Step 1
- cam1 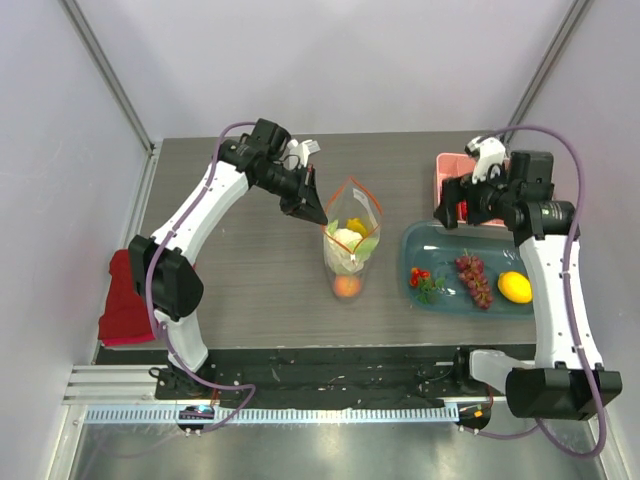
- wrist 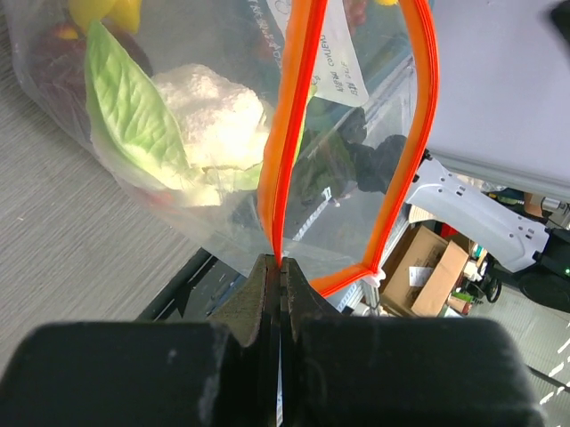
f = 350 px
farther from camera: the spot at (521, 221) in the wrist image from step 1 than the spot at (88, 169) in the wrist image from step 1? yes
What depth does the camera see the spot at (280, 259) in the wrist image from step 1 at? 0.130 metres
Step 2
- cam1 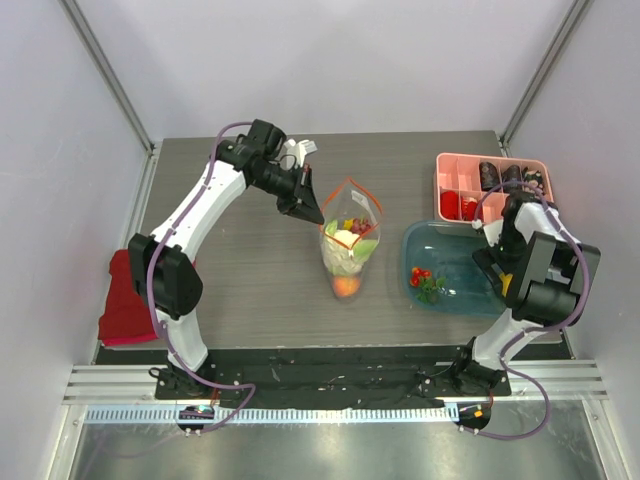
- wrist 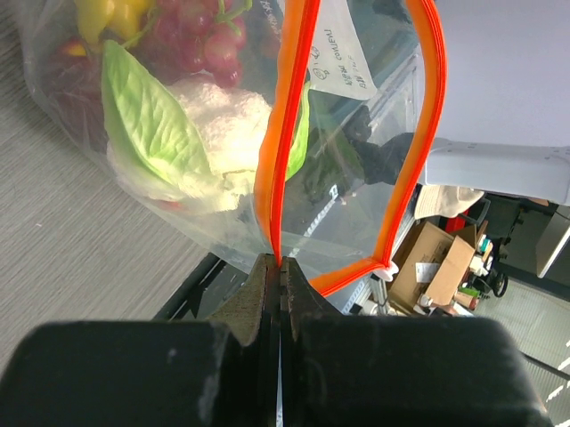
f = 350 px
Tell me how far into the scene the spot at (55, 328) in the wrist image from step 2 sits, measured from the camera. 0.034 metres
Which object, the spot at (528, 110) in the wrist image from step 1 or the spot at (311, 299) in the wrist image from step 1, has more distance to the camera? the spot at (528, 110) in the wrist image from step 1
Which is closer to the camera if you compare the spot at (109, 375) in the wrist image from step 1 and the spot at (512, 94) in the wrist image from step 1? the spot at (109, 375) in the wrist image from step 1
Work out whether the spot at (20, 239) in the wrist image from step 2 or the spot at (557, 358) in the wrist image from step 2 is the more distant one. the spot at (557, 358) in the wrist image from step 2
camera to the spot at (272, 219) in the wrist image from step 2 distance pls 0.126 metres
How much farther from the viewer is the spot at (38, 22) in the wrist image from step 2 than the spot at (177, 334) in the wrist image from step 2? 0.198 metres
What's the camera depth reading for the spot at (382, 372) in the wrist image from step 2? 0.031 metres
